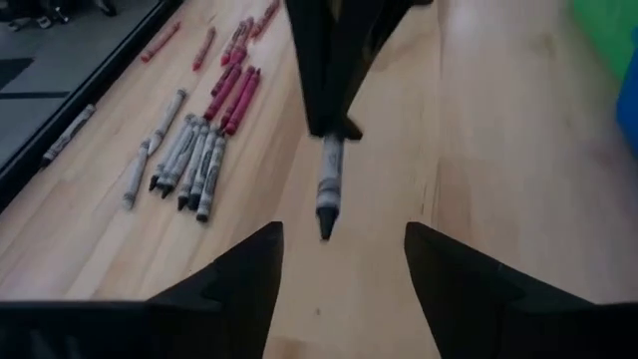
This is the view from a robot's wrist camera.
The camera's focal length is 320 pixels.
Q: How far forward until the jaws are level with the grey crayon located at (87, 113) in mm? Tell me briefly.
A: Something like 273mm.
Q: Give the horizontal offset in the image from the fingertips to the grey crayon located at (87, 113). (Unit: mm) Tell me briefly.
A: 278mm left, approximately.
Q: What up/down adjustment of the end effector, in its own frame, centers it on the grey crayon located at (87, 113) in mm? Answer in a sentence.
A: It's 5mm up.
